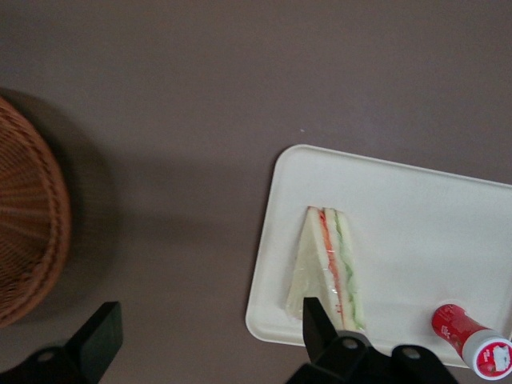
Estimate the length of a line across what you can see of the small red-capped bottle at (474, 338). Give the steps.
Real size ≈ 4.7 cm
Endpoints: (461, 359), (483, 326)
Size in the image = √((483 − 461)² + (359 − 326)²) = 40 px
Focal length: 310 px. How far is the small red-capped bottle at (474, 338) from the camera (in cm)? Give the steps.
Distance = focal length × real size / size in the image = 310 × 4.7 / 40 = 36.4 cm
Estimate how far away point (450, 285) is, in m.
0.42
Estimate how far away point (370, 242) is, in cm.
40.9
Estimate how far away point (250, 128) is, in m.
0.38
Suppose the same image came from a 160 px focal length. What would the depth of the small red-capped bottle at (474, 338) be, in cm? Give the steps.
Distance = focal length × real size / size in the image = 160 × 4.7 / 40 = 18.8 cm
